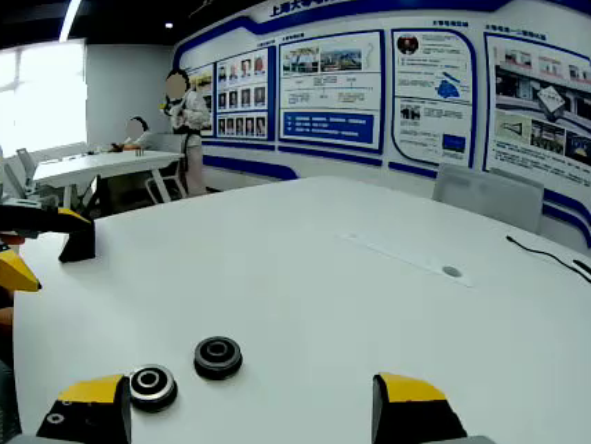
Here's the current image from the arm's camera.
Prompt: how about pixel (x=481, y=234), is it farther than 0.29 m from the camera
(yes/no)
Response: Yes

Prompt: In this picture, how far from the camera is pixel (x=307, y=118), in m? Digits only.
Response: 2.603

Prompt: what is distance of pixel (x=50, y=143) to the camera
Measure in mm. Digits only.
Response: 2717

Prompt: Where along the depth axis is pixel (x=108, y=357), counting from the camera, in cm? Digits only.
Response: 21.8

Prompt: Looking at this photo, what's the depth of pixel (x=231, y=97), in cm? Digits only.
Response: 315.4

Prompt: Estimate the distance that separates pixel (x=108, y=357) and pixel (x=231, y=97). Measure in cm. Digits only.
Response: 338.8

